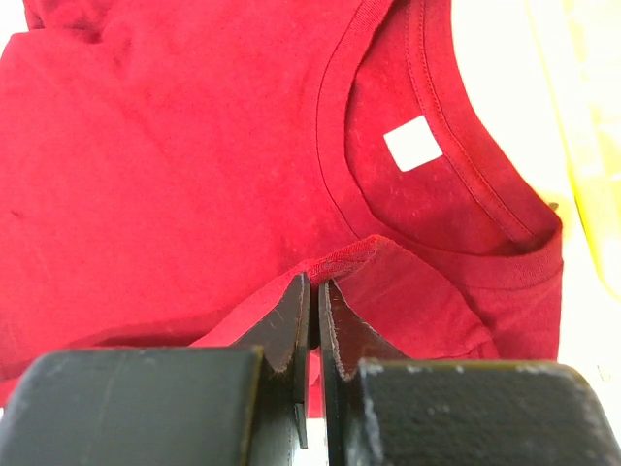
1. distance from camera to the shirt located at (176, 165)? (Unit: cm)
About 30.1 cm from the camera.
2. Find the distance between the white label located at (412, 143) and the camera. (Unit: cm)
Looks like 22.4 cm.
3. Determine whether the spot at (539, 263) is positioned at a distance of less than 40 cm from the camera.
yep
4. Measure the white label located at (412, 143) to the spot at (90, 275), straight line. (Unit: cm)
It comes to 33.2 cm.
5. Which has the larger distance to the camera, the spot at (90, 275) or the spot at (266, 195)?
The spot at (90, 275) lies farther out.
